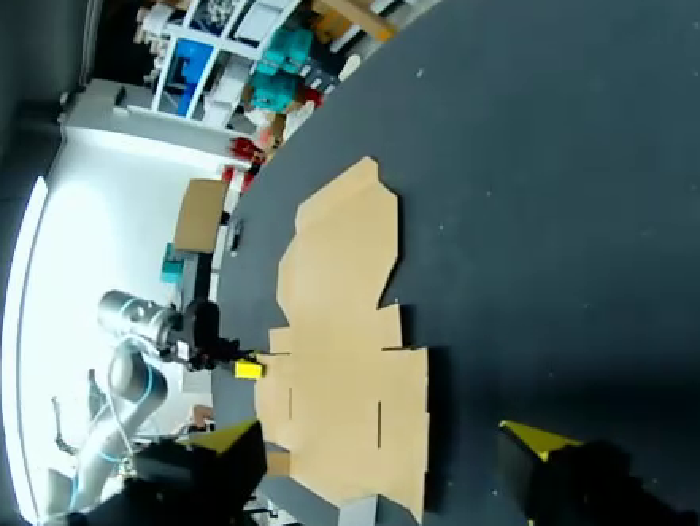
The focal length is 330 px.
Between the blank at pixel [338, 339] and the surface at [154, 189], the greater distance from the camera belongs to the surface at [154, 189].
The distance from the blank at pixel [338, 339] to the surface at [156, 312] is 38.1 centimeters.
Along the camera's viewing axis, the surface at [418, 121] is 32.4 centimeters out.
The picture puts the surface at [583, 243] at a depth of 16.6 centimeters.
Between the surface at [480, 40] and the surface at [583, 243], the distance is 24.2 centimeters.
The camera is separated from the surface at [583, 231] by 16.7 centimeters.
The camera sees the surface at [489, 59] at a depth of 25.5 centimeters.
